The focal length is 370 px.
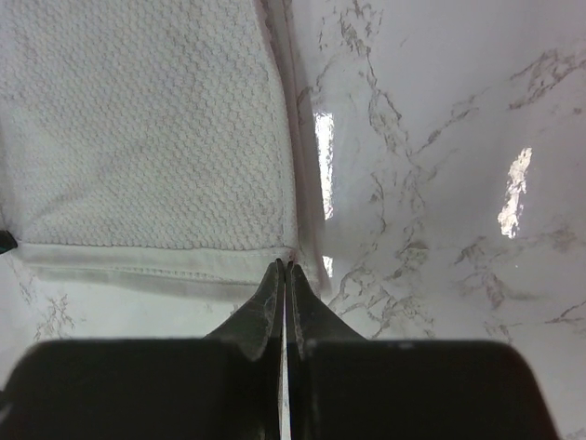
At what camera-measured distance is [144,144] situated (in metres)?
0.18

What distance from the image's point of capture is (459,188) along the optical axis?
131 mm

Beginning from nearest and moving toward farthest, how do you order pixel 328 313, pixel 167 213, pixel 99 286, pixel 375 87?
pixel 328 313
pixel 375 87
pixel 167 213
pixel 99 286

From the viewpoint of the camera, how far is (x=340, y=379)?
31 mm

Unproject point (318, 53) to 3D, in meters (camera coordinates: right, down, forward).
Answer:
(0.010, -0.063, 0.138)

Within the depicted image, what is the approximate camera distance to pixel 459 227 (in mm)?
135

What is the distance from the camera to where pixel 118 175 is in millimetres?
190

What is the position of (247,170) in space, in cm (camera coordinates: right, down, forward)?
(-2.0, -2.1, 15.9)

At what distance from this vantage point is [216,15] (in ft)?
0.48

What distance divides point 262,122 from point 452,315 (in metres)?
0.11

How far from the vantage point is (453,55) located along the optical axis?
120 mm

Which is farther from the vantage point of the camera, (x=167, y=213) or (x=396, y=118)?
(x=167, y=213)

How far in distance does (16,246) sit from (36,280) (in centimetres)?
4.3

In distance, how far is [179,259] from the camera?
0.19 meters

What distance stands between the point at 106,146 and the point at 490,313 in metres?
0.20

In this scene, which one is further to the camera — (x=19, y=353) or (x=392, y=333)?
(x=19, y=353)

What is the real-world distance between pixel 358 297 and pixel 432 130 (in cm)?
7.6

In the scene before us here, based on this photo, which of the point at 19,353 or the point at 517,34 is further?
the point at 19,353

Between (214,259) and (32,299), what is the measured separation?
20.9cm

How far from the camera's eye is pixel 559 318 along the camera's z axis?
0.424 feet

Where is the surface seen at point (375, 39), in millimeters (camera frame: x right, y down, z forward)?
(29, -64, 128)

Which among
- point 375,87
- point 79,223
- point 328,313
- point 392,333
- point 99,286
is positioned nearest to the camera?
point 328,313

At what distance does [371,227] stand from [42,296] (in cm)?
27.1
